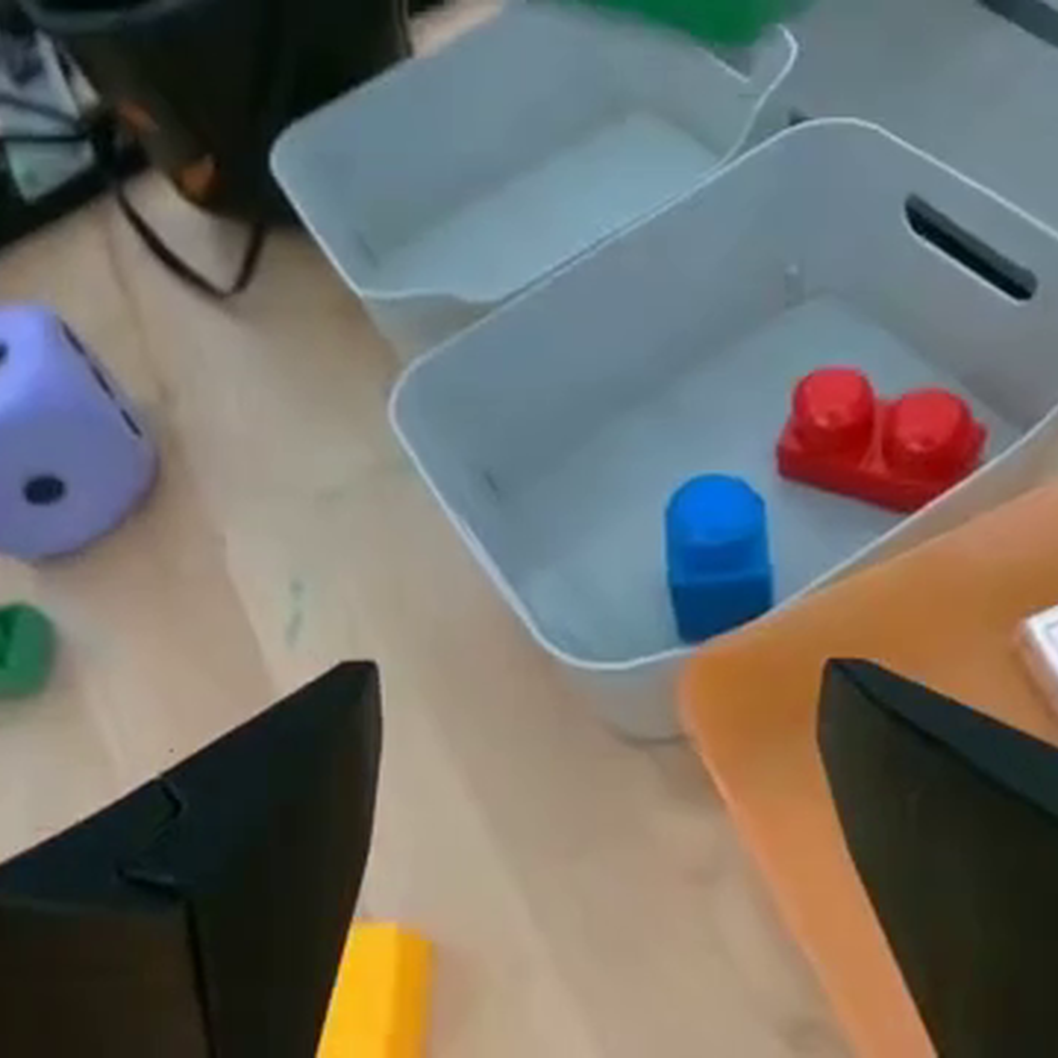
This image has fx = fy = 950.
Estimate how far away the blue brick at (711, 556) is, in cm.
28.9
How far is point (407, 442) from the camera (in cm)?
30.3
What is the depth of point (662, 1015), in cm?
27.1
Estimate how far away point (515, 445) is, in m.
0.37
